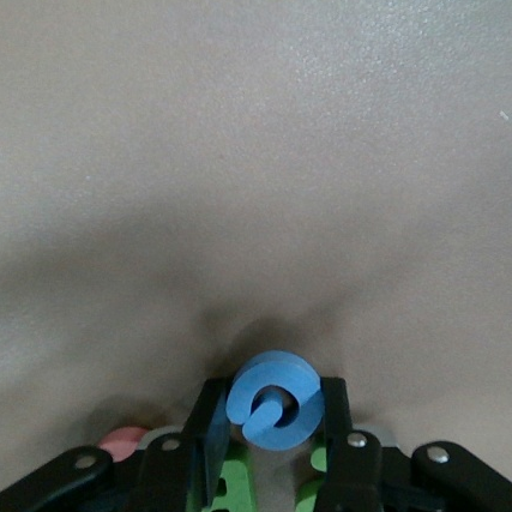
To start with the rightmost of the two items in the image, which should the arm pick up, the pink letter located at (125, 438) or the round blue letter located at (276, 399)? The round blue letter.
If the pink letter located at (125, 438) is tapped gently on its right side as the camera sees it, so it shifts a bit, are the round blue letter located at (276, 399) and the pink letter located at (125, 438) closer together or further apart afterwards? Further apart.
